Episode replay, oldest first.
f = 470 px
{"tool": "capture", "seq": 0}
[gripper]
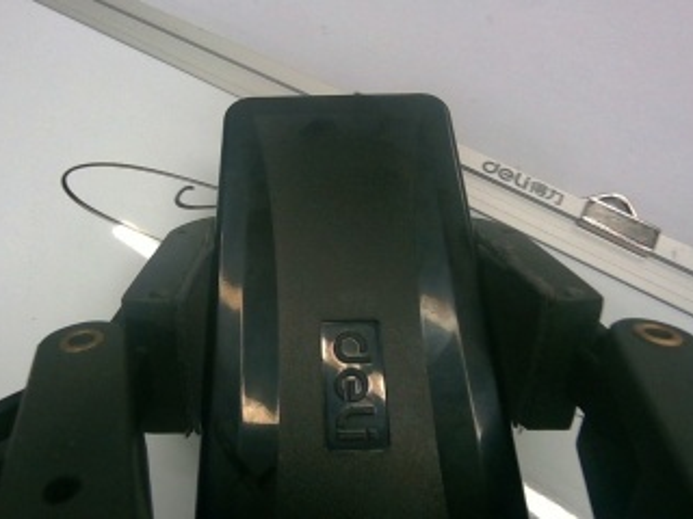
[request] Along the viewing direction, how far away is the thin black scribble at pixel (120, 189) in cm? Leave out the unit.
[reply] 12.5
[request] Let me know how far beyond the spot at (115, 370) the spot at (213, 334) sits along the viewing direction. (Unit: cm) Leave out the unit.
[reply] 2.0
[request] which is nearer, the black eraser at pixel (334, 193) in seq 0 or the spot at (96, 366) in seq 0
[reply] spot at (96, 366) in seq 0
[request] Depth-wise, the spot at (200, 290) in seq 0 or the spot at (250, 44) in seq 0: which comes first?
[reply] spot at (200, 290) in seq 0
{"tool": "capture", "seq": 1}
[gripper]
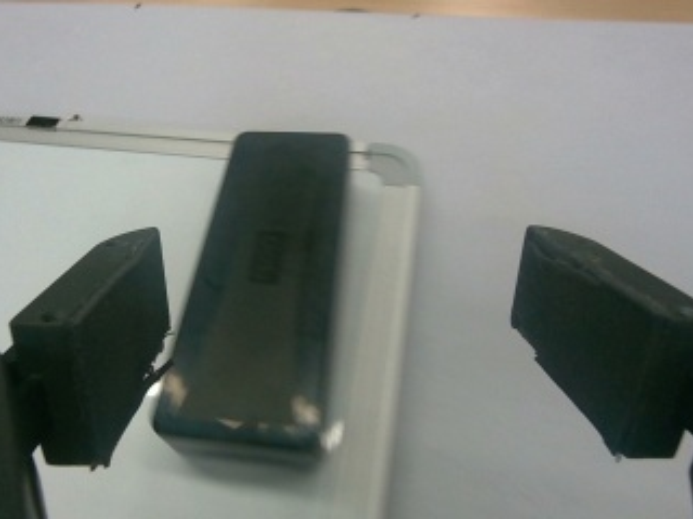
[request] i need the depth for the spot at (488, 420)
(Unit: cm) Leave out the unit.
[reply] 16.9
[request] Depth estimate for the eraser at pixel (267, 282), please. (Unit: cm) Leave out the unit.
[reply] 15.9
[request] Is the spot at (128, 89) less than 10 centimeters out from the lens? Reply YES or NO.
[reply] NO
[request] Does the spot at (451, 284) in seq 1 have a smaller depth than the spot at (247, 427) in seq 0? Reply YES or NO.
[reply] NO
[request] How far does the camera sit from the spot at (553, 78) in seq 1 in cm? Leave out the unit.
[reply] 27.8
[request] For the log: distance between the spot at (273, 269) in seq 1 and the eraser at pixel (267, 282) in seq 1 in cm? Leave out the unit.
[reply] 0.6
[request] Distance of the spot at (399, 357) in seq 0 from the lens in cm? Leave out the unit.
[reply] 7.6
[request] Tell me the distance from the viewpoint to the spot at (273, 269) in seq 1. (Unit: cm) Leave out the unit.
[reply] 16.2
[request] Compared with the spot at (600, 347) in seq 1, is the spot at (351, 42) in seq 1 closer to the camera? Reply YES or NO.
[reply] NO
